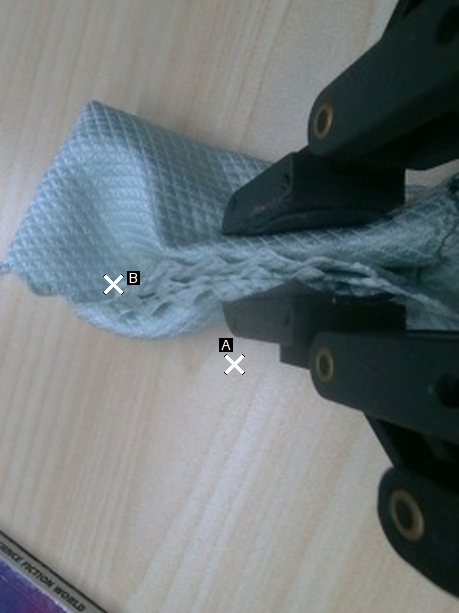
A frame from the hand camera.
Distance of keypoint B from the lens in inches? 3.9 inches
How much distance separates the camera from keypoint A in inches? 4.9 inches
